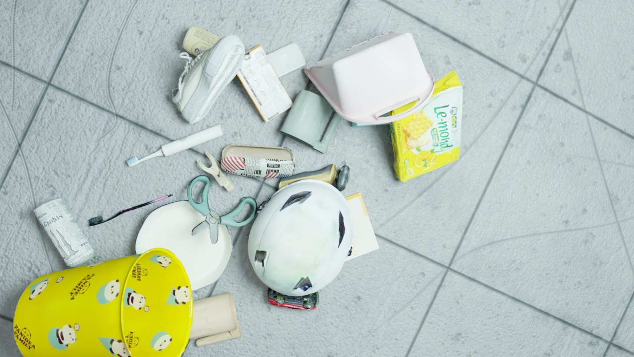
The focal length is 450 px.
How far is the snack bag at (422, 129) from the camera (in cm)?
99.4
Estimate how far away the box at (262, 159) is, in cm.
99.5
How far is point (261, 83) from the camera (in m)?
0.972
